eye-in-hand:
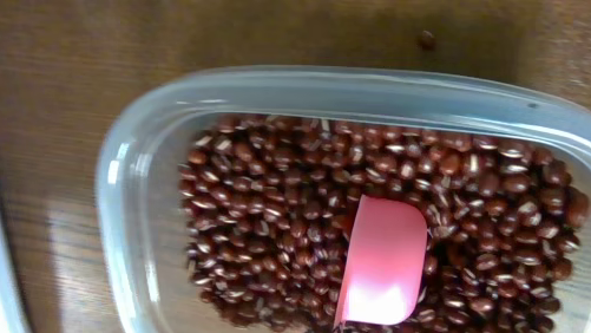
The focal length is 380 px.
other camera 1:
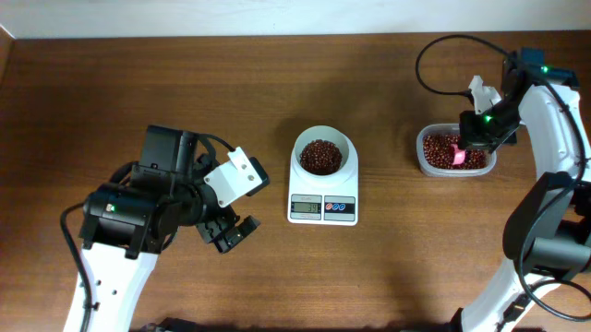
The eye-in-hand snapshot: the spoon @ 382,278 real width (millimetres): 26
